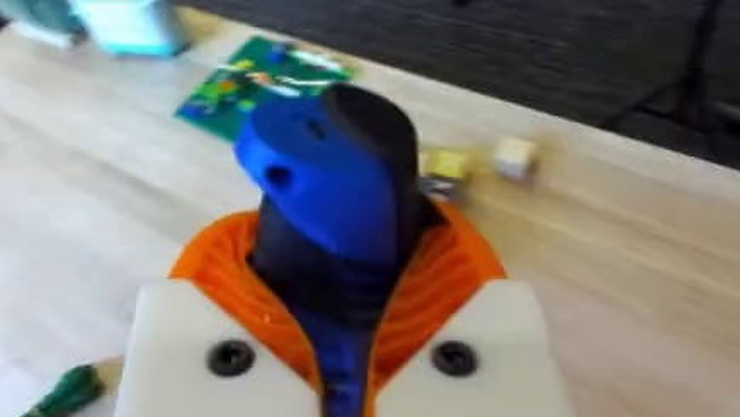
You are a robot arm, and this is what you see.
Operator: What depth would a depth sensor at the camera report for the vegetable at (46,414)?
A) 558 mm
B) 850 mm
Robot: A
Operator: Tell me the distance from the viewpoint to the surface at (567,305).
A) 583 mm
B) 300 mm
Robot: A
Operator: Length of the straight line joining the surface at (567,305) and the vegetable at (46,414)?
A) 223 mm
B) 1073 mm
C) 489 mm
D) 2355 mm
Robot: C
Operator: what is distance between the surface at (97,310) and the surface at (725,143)
A) 335 mm
B) 951 mm
C) 1602 mm
D) 565 mm
Robot: C
Operator: Depth reading at the surface at (97,310)?
A) 309 mm
B) 642 mm
C) 148 mm
D) 71 mm
Robot: B
Operator: Estimate the camera's range to the surface at (29,194).
A) 772 mm
B) 430 mm
C) 1387 mm
Robot: A
Operator: The surface at (569,96) is it farther from camera than the surface at (135,31)?
A) Yes
B) No
Robot: A
Operator: Depth of the surface at (507,159) from the viewer?
A) 701 mm
B) 1533 mm
C) 321 mm
D) 147 mm
Robot: A
